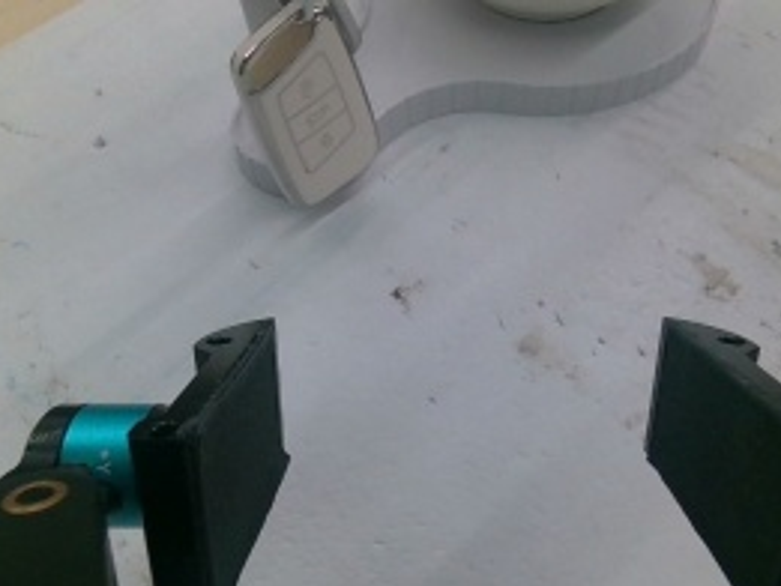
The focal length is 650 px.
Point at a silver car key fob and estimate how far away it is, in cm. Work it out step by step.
Pixel: (297, 82)
Edges: (253, 123), (359, 80)
Span in pixels = √((359 − 253)² + (123 − 80)²) = 114 px
Physical span ≈ 4.1 cm
Depth = focal length × physical span / span in pixels = 650 × 4.1 / 114 = 23.4 cm
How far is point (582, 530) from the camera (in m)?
0.195
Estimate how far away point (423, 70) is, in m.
0.274
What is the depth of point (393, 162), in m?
0.267
